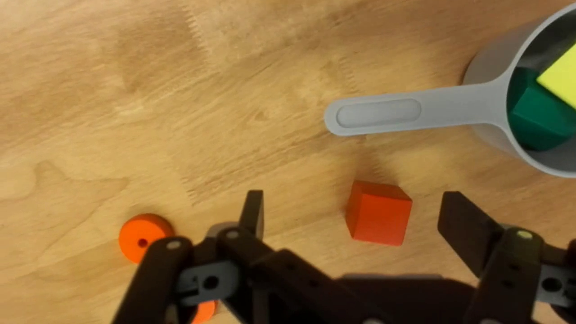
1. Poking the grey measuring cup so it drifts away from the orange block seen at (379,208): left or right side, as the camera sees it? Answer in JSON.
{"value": "left"}
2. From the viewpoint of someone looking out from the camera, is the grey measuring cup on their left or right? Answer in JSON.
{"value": "right"}
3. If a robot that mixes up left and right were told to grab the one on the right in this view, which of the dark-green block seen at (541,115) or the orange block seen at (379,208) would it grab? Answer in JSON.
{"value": "the orange block"}
